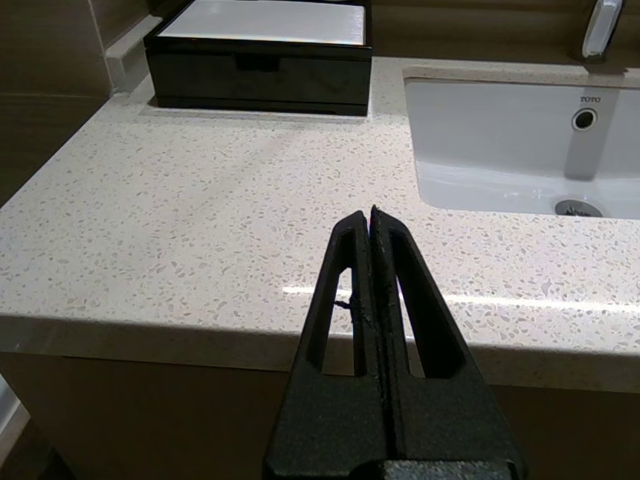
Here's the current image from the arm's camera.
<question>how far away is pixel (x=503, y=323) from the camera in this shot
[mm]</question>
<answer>Its depth is about 282 mm.</answer>
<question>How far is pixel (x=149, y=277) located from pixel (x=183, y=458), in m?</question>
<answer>Around 0.184 m.</answer>
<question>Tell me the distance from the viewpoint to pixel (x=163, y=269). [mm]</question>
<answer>It's roughly 320 mm from the lens.</answer>
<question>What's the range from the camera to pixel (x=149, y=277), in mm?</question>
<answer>Its depth is about 315 mm.</answer>
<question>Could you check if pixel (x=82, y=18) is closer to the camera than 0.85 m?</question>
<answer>Yes.</answer>
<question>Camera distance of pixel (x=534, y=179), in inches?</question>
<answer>25.3 in, roughly.</answer>
